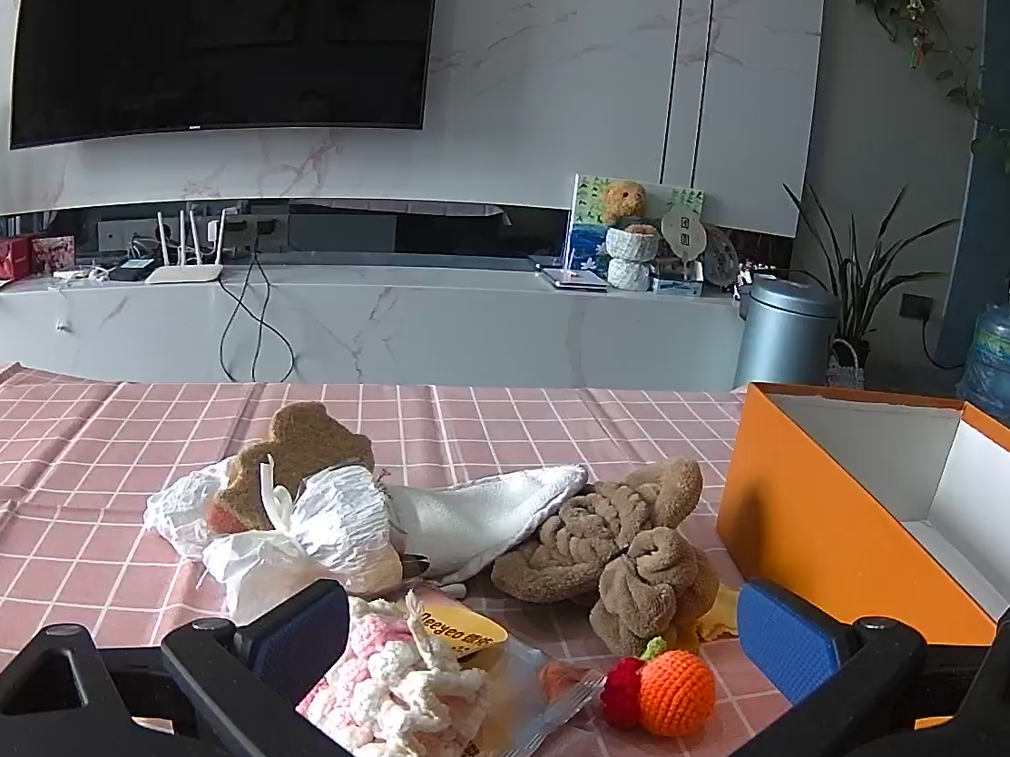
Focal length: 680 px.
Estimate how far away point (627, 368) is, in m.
1.75
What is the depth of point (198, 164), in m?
1.54
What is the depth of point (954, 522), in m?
0.47
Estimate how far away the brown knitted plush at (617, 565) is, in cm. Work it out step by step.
Physical span ~ 9.9 cm
Edge pixels: (504, 591), (693, 548)
Span in pixels = sqrt((693 - 504)**2 + (591 - 548)**2) = 194 px
Depth = focal length * physical span / span in pixels = 680 * 9.9 / 194 = 34.7 cm
